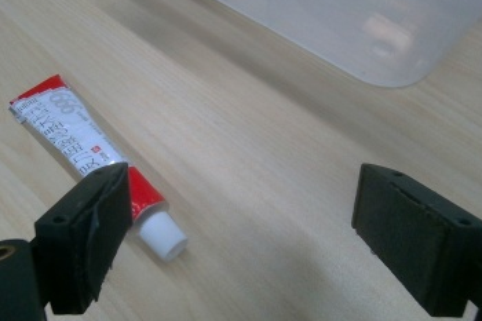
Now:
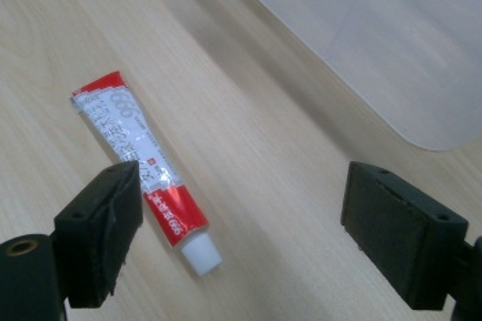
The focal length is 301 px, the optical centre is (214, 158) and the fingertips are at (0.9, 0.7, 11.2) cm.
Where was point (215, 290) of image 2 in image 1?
[190, 278]
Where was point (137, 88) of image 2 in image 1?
[78, 87]
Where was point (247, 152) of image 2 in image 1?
[202, 126]
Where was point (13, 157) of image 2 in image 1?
out of view
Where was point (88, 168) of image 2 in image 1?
[35, 175]
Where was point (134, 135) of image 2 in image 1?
[76, 128]
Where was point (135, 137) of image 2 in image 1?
[77, 129]
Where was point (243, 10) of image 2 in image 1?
out of view
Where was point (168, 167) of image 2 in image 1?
[114, 152]
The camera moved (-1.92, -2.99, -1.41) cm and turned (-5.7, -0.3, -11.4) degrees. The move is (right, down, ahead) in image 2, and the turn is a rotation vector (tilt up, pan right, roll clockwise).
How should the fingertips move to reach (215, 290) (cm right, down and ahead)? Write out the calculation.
Match in image 1: (190, 278)
Lens distortion: small
Without the rotation = (190, 278) rotated by (5.7, 0.3, 11.4) degrees = (173, 238)
Parallax in y = 238 - 290 = -52 px
Pixels from centre = 238 - 158 = 80 px
Depth = (focal length * move down - pixels from centre * move ahead) / parallax = (301 * (-2.99) - 80 * (-1.41)) / (-52) = (-899.99 - (-112.8)) / (-52) = -787.19 / (-52) = 15.1 cm
Right of the camera = (x - centre x) * depth / focal length = (215 - 214) * 15.1 / 301 = 0.1 cm
Down from the camera = (y - centre y) * depth / focal length = (290 - 158) * 15.1 / 301 = 6.6 cm
From the fingertips = (right, down, depth) - fingertips = (0.1, 6.6, 15.1) - (0.9, 0.7, 11.2) = (-0.8, 5.9, 3.9) cm
Between the fingers? no
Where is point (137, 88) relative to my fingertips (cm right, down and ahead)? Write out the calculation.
Match in image 1: (78, 87)
Lens distortion: small
Without the rotation = (78, 87) rotated by (5.7, 0.3, 11.4) degrees = (96, 28)
Parallax in y = 28 - 88 = -60 px
Pixels from centre = 28 - 158 = -130 px
Depth = (focal length * move down - pixels from centre * move ahead) / parallax = (301 * (-2.99) - (-130) * (-1.41)) / (-60) = (-899.99 - 183.3) / (-60) = -1083.29 / (-60) = 18.1 cm
Right of the camera = (x - centre x) * depth / focal length = (137 - 214) * 18.1 / 301 = -4.6 cm
Down from the camera = (y - centre y) * depth / focal length = (88 - 158) * 18.1 / 301 = -4.2 cm
From the fingertips = (right, down, depth) - fingertips = (-4.6, -4.2, 18.1) - (0.9, 0.7, 11.2) = (-5.5, -4.9, 6.9) cm
Between the fingers? no
